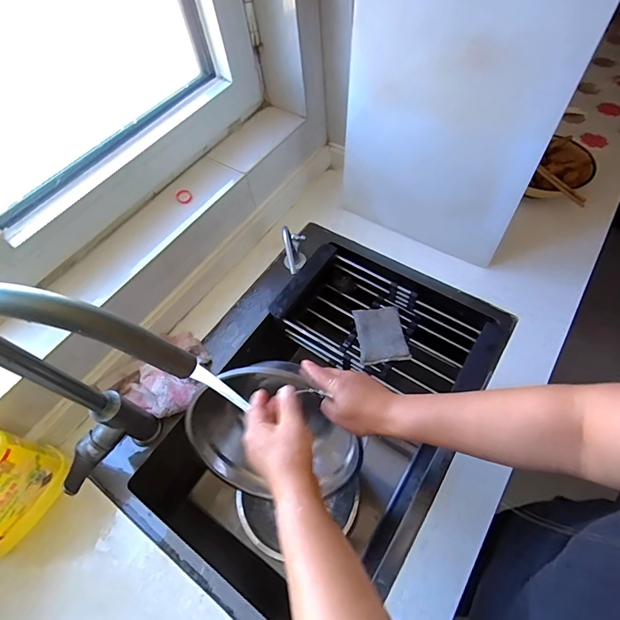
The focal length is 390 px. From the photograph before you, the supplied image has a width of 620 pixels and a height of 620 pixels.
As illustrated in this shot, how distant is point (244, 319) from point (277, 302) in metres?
0.069

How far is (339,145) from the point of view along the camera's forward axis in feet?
2.919

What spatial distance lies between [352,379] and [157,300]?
0.405 metres

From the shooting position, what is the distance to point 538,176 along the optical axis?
0.746 metres

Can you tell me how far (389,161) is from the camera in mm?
707

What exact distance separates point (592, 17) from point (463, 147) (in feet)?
0.731

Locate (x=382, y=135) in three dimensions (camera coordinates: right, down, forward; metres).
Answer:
(0.129, -0.309, 0.677)

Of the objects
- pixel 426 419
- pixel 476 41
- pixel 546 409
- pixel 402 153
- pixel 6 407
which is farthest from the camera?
pixel 402 153

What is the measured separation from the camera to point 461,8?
1.587 feet

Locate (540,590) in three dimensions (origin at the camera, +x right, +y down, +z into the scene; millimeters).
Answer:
(163, 197, 275)

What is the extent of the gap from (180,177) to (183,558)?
2.005 feet

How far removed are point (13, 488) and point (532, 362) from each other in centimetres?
78.4

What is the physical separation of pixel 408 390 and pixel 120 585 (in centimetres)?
51.1

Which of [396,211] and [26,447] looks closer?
[26,447]

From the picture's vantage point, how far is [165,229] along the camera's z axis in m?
0.696

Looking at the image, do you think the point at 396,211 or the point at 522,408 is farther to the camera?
the point at 396,211

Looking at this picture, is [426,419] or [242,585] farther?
[242,585]

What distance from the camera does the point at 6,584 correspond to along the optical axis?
21.40 inches

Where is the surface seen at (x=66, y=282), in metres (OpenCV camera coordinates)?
(-0.378, -0.044, 0.616)

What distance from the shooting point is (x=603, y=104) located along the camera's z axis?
0.920 metres

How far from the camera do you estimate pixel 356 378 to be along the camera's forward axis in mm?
499

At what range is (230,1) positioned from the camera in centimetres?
64.9

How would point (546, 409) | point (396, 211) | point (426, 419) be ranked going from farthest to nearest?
point (396, 211) > point (426, 419) > point (546, 409)
